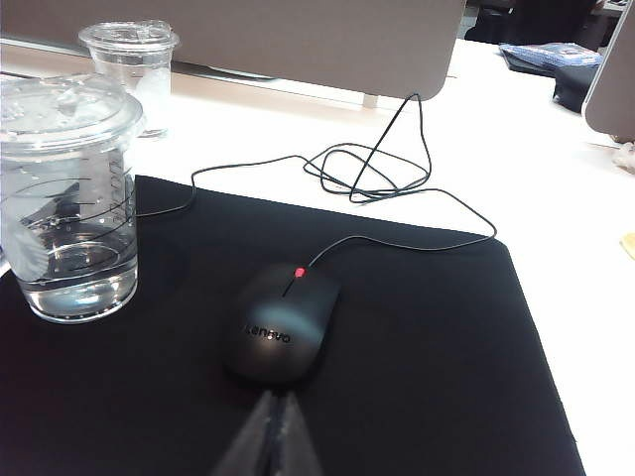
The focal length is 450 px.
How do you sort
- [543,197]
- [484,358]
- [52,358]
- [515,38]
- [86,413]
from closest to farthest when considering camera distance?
[86,413]
[52,358]
[484,358]
[543,197]
[515,38]

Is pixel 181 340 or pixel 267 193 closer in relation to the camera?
pixel 181 340

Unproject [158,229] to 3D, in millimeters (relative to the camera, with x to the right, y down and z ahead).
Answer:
(-133, -6, 364)

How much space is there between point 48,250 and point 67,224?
19mm

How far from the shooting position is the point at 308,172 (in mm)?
484

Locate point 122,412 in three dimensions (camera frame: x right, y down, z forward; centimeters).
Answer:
(-10.2, 8.9, 23.1)

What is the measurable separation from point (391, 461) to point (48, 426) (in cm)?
16.9

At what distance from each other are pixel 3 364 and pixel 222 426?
127 millimetres

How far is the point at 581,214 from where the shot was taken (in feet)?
1.567

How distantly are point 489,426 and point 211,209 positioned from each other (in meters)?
0.273

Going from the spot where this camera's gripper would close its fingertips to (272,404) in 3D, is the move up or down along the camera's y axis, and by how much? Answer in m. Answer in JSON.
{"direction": "down", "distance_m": 0.053}

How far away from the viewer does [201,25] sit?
0.671 meters

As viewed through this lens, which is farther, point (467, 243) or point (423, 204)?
point (423, 204)

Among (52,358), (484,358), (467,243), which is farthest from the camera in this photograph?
(467,243)

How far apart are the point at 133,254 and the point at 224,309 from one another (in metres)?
0.067

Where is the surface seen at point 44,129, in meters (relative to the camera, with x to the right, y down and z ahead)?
(-0.130, -0.050, 0.211)

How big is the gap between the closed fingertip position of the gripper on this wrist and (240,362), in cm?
16.0

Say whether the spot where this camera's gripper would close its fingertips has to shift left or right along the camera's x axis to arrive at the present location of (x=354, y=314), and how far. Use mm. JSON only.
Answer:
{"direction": "right", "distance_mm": 30}

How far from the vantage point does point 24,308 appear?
0.280 metres

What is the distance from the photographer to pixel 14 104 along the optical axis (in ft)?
0.749

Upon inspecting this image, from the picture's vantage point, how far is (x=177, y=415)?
23.2 cm

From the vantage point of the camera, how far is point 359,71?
0.664m

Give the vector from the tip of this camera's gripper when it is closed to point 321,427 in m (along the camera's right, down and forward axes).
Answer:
(0.008, 0.062, 0.139)

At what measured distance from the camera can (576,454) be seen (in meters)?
0.242

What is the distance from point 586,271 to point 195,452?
1.130 ft

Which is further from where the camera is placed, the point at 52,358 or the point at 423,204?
the point at 423,204

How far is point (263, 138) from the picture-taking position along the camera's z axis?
1.805 feet
